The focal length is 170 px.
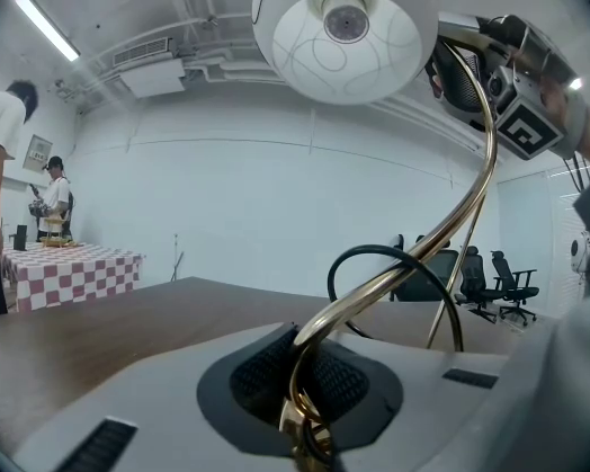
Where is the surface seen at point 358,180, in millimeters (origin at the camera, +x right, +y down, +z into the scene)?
(755, -657, 1889)

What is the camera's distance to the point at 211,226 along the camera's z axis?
1.734 m

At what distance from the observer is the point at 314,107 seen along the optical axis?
1862 mm

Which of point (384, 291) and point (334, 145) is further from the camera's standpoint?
point (334, 145)

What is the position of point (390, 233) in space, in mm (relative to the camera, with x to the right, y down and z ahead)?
(1163, -26, 1915)

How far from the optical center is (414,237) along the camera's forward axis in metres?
1.949

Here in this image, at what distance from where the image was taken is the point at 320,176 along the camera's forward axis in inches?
72.76

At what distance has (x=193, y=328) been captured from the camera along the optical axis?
32.8 cm

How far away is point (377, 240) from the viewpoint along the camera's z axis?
1.897 metres

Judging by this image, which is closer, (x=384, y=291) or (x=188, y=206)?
(x=384, y=291)

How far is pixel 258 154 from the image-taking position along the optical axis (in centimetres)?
179.0

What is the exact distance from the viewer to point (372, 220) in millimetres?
1895

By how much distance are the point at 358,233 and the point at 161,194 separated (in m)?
2.361

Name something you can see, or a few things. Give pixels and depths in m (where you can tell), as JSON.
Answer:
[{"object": "black cable", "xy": [376, 249]}, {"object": "globe", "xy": [343, 24]}, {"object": "brass stem", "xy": [390, 285], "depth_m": 0.086}]

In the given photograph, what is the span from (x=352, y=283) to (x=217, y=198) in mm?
1787

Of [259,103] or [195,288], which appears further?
[259,103]

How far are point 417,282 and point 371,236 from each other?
2.362 ft

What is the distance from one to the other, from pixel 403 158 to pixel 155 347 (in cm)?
276.6
